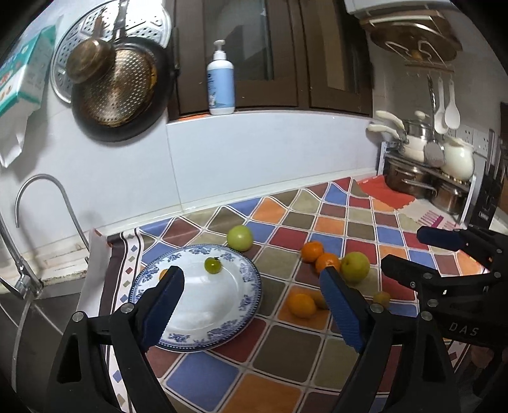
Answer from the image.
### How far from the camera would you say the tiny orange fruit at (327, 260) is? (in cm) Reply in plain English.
In this image, the depth of the tiny orange fruit at (327, 260) is roughly 28.3 centimetres.

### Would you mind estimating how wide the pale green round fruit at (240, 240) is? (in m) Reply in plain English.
Side to side, the width of the pale green round fruit at (240, 240) is about 0.048 metres.

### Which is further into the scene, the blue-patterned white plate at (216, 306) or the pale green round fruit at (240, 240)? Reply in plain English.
In terms of distance to the camera, between the blue-patterned white plate at (216, 306) and the pale green round fruit at (240, 240) the larger belongs to the pale green round fruit.

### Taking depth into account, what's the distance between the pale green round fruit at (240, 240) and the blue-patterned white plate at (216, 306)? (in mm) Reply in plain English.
The pale green round fruit at (240, 240) and the blue-patterned white plate at (216, 306) are 130 millimetres apart.

